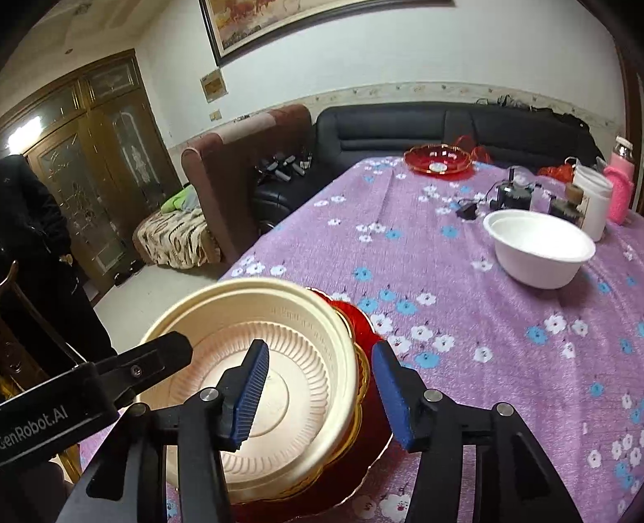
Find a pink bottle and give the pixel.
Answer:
[621,188]

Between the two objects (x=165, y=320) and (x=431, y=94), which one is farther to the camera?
(x=431, y=94)

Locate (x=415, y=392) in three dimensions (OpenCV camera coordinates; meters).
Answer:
(0.033, 0.045, 0.076)

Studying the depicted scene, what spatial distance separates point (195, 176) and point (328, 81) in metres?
1.12

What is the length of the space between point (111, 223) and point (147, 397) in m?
3.10

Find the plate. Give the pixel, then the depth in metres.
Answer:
[364,324], 0.184 metres

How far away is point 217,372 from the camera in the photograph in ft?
0.56

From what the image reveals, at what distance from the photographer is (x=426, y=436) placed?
57 millimetres

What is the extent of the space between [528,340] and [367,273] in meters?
0.20

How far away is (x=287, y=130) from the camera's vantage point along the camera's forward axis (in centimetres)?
148.3

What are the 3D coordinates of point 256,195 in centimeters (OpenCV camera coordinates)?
(-35.2, -36.2, 131.2)

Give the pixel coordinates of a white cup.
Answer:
[594, 200]

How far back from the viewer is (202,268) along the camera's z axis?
1881 millimetres

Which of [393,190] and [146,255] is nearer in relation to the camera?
[393,190]

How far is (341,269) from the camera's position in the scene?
31.4 centimetres

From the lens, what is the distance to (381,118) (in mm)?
1280

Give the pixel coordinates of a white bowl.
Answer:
(538,254)

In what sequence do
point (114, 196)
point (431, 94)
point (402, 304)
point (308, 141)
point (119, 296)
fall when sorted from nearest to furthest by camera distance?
point (402, 304)
point (431, 94)
point (308, 141)
point (119, 296)
point (114, 196)

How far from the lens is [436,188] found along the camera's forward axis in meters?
0.45

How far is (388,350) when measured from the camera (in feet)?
0.34

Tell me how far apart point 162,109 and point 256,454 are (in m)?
3.50
